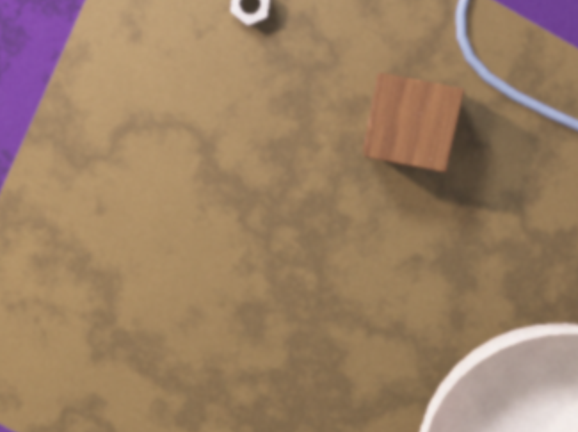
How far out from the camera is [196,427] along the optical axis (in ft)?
1.402

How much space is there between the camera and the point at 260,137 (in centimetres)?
38.4

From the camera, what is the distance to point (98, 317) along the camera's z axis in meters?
0.418

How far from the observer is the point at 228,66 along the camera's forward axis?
0.377m

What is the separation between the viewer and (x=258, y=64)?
375 millimetres

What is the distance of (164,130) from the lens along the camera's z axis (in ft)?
1.276

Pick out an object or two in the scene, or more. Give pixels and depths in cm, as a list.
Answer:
- cube (411, 121): 33.1 cm

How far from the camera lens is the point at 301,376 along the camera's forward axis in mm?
413

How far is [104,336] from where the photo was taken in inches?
16.55
